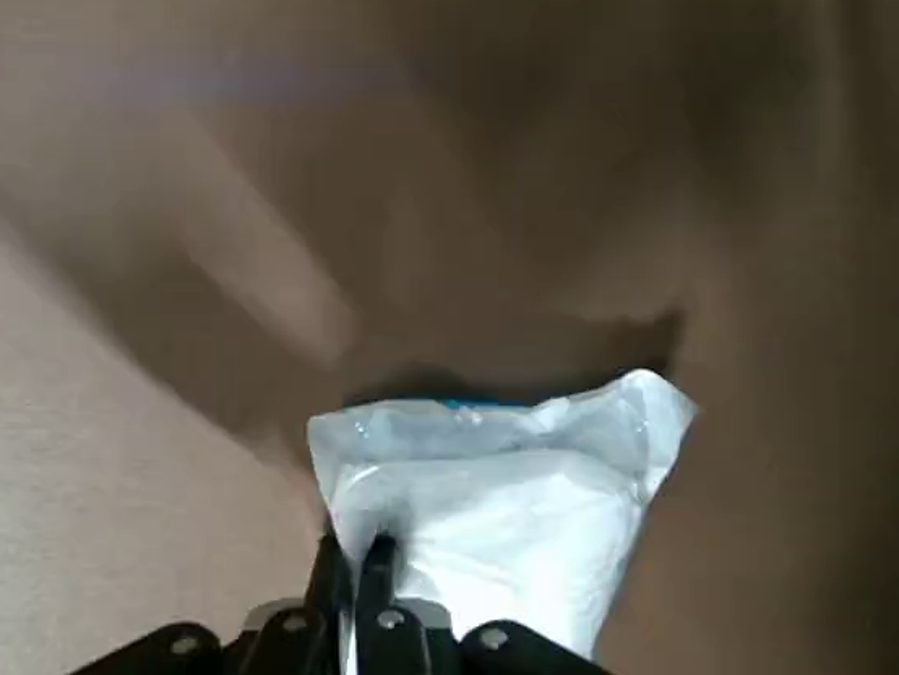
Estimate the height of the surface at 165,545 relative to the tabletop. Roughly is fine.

0 in.

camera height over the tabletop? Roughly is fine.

4 in.

